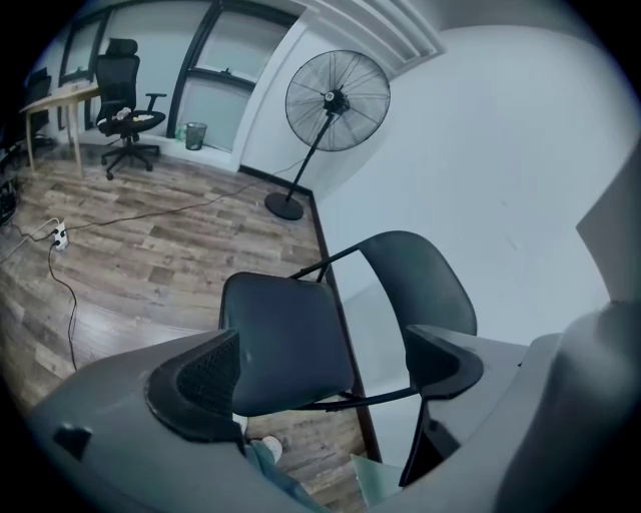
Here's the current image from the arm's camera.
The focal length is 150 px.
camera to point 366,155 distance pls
1061 mm

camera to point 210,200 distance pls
1022 mm

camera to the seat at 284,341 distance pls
379 mm

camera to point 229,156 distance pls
1369 mm

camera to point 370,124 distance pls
878 mm

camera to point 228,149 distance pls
1379 mm

